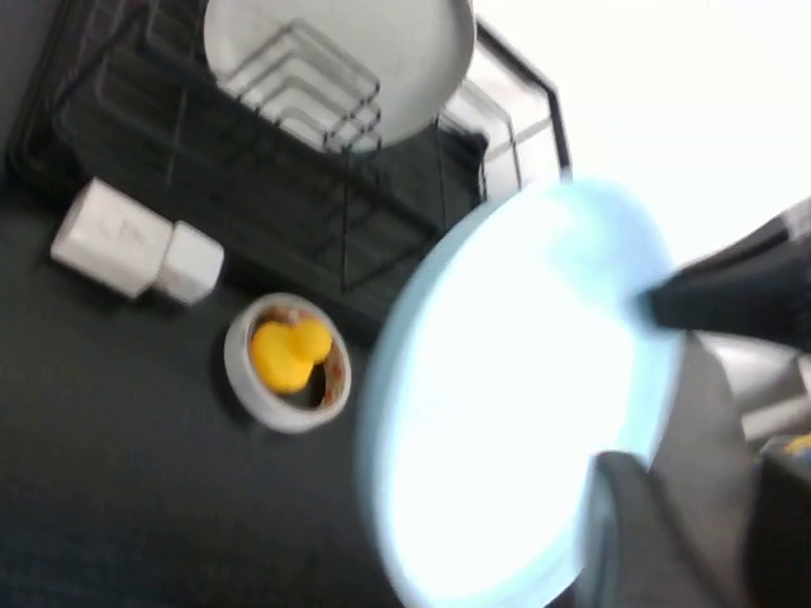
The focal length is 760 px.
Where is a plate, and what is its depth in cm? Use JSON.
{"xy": [302, 62], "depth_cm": 59.6}
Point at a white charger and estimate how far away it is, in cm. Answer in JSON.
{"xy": [110, 240], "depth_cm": 44.2}
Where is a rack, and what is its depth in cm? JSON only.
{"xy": [313, 215], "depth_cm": 60.7}
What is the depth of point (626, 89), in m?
0.767
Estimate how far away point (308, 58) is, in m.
0.592
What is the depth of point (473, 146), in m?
0.831
